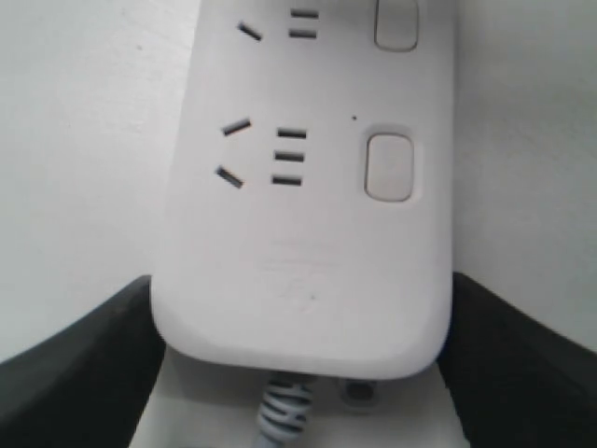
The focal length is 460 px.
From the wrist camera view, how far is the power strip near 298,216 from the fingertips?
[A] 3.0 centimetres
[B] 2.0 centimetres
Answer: [A]
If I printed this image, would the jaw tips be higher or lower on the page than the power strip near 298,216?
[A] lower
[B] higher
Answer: [A]
